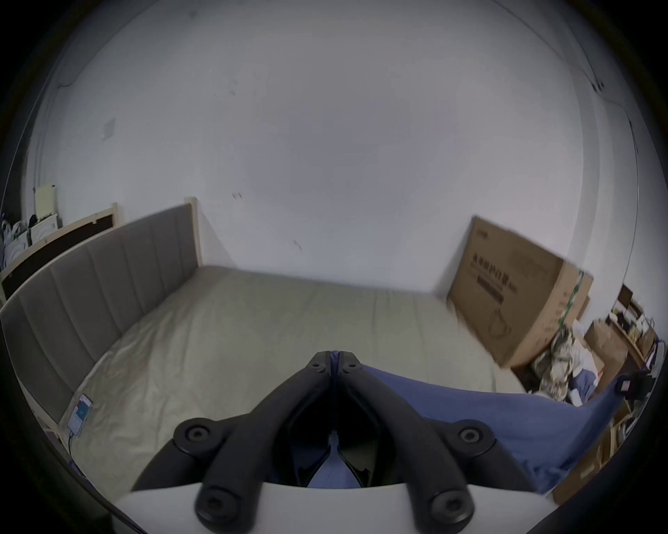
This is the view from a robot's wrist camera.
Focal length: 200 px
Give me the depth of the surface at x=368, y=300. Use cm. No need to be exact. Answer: About 91 centimetres from the camera.
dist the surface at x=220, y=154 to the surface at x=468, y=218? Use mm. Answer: They're about 1329 millimetres apart.
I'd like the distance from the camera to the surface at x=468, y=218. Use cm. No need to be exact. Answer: I'd estimate 89 centimetres.
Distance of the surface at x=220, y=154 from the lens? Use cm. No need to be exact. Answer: Roughly 77 centimetres.
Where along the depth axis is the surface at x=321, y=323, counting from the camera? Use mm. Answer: 721 millimetres.
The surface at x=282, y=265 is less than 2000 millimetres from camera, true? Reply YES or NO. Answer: YES
